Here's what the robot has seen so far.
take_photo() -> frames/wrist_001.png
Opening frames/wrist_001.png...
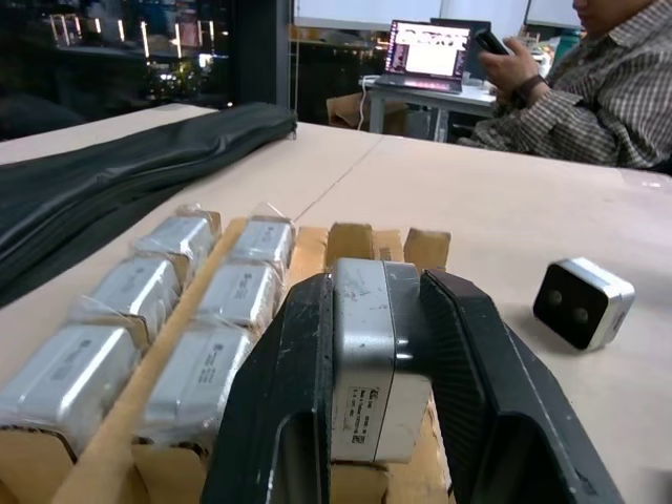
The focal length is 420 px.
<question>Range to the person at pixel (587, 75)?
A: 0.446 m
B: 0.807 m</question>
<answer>B: 0.807 m</answer>
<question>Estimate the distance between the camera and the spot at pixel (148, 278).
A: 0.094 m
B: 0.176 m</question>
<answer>B: 0.176 m</answer>
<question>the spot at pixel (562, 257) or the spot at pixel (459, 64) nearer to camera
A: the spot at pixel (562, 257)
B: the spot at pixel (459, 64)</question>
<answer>A: the spot at pixel (562, 257)</answer>
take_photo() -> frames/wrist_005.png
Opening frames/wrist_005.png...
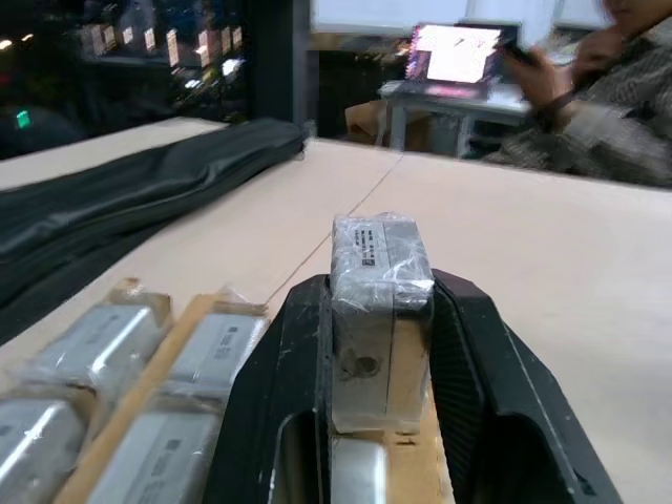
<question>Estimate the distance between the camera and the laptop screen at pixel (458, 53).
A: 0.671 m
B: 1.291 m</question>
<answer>B: 1.291 m</answer>
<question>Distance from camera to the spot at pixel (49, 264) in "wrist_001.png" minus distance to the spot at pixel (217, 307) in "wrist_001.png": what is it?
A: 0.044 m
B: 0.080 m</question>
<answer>B: 0.080 m</answer>
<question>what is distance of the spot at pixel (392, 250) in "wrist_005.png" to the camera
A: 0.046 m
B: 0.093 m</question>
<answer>B: 0.093 m</answer>
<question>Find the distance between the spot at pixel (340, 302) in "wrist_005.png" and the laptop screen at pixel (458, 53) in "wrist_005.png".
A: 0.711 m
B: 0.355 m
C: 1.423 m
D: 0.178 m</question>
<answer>C: 1.423 m</answer>
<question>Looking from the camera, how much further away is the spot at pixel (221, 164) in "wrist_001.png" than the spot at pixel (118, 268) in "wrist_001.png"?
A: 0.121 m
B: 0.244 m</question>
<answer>B: 0.244 m</answer>
